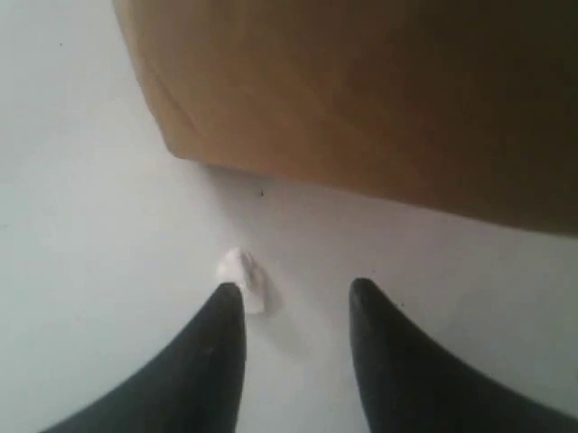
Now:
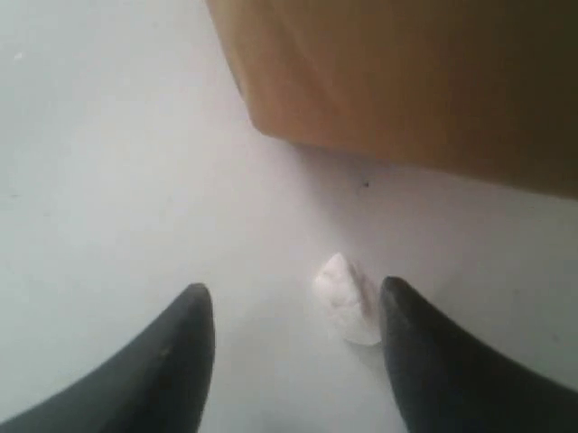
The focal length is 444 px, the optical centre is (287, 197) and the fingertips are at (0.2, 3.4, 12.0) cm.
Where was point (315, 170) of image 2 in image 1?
[219, 184]
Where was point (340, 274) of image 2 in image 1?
[234, 262]
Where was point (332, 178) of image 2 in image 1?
[233, 190]
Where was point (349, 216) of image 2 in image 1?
[245, 219]
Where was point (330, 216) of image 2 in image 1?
[230, 220]
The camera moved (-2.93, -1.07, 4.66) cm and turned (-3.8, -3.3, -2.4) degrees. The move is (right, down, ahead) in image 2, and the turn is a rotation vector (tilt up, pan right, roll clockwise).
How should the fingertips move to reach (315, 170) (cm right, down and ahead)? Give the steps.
In image 1: (219, 184)
Lens distortion: small
Without the rotation = (219, 184) rotated by (3.8, 3.3, 2.4) degrees = (246, 152)
Disparity in x = 246 - 315 = -69 px
Pixels from centre = 246 - 287 = -41 px
Depth = (focal length * move right - pixels from centre * move ahead) / disparity = (444 * (-2.93) - (-41) * 4.66) / (-69) = (-1300.92 - (-191.06)) / (-69) = -1109.86 / (-69) = 16.1 cm
Right of the camera = (x - centre x) * depth / focal length = (315 - 287) * 16.1 / 444 = 1.0 cm
Down from the camera = (y - centre y) * depth / focal length = (170 - 197) * 16.1 / 444 = -1.0 cm
Offset = (right, down, depth) - fingertips = (1.0, -1.0, 16.1) - (0.2, 3.4, 12.0) = (0.8, -4.4, 4.1) cm
If I closed now, would that point be between the fingertips? no
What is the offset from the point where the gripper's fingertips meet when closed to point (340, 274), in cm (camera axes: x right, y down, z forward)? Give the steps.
In image 1: (234, 262)
Lens distortion: small
Without the rotation = (234, 262) rotated by (3.8, 3.3, 2.4) degrees = (258, 230)
Disparity in x = 258 - 340 = -82 px
Pixels from centre = 258 - 287 = -29 px
Depth = (focal length * move right - pixels from centre * move ahead) / disparity = (444 * (-2.93) - (-29) * 4.66) / (-82) = (-1300.92 - (-135.14)) / (-82) = -1165.78 / (-82) = 14.2 cm
Right of the camera = (x - centre x) * depth / focal length = (340 - 287) * 14.2 / 444 = 1.7 cm
Down from the camera = (y - centre y) * depth / focal length = (274 - 197) * 14.2 / 444 = 2.5 cm
Offset = (right, down, depth) - fingertips = (1.7, 2.5, 14.2) - (0.2, 3.4, 12.0) = (1.5, -0.9, 2.2) cm
If I closed now, would that point be between the fingertips? no
